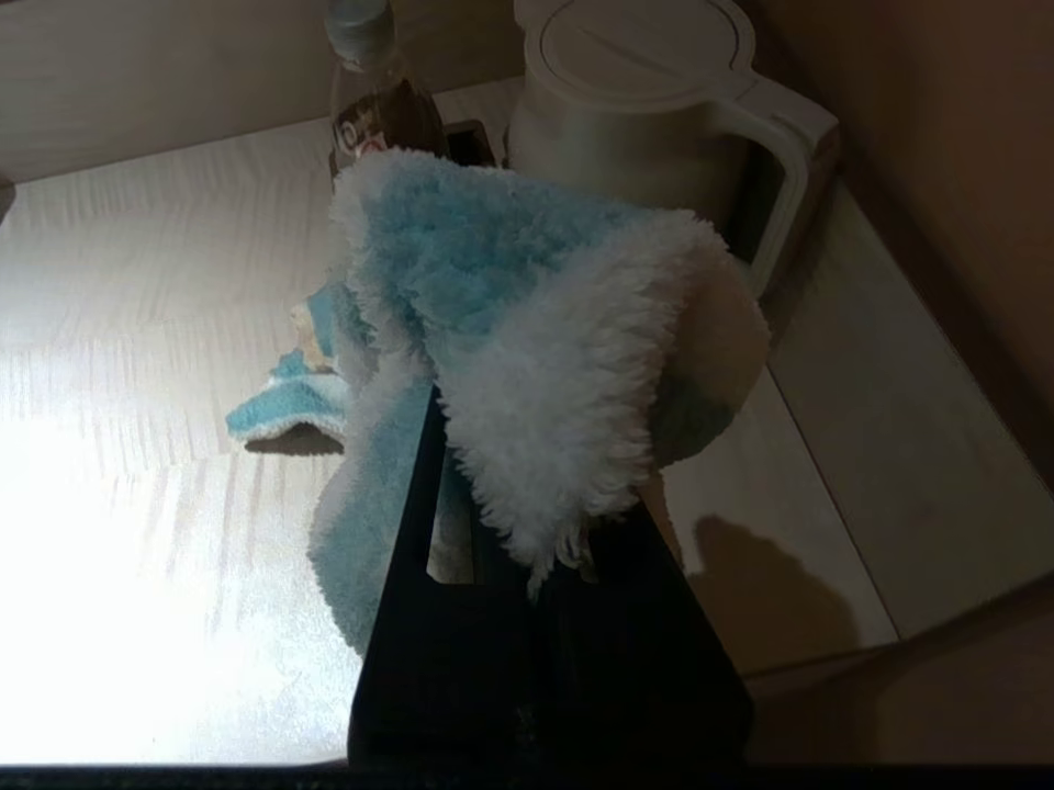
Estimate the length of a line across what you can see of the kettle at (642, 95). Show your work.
Actual size ≈ 16.6 cm
Edges: (526, 35), (821, 189)
Size in pixels = √((821 − 526)² + (189 − 35)²) = 333 px
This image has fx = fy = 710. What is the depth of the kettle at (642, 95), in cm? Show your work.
Depth = focal length × actual size ÷ size in pixels = 710 × 16.6 ÷ 333 = 35.4 cm
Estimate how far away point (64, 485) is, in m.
0.483
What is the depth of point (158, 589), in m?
0.438
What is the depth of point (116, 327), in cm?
54.9
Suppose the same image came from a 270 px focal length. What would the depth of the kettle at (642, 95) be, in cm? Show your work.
Depth = focal length × actual size ÷ size in pixels = 270 × 16.6 ÷ 333 = 13.5 cm
